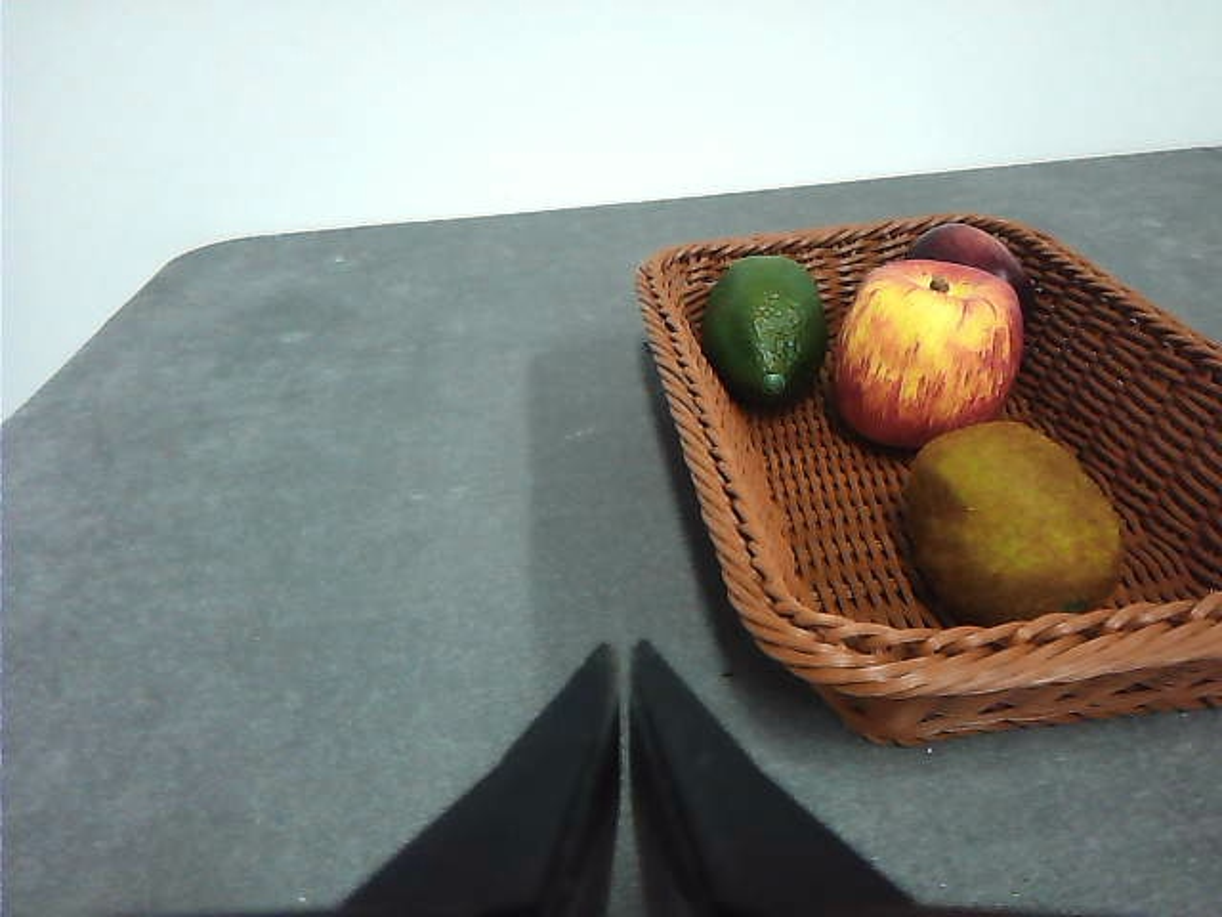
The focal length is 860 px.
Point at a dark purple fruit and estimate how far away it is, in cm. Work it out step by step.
Location: (969, 243)
Edges: (924, 234), (1025, 281)
Size in pixels = sqrt((1025 - 924)**2 + (281 - 234)**2) = 111 px
Physical size ~ 4.9 cm
Depth = focal length * physical size / size in pixels = 860 * 4.9 / 111 = 38.0 cm
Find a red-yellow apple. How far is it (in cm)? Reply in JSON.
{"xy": [927, 352], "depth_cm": 31.6}
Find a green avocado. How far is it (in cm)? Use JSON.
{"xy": [764, 325], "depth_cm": 36.5}
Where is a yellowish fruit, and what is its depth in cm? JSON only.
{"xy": [1011, 522], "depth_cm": 24.7}
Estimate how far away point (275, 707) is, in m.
0.276
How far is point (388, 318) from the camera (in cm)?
54.1
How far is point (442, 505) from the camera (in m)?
0.366
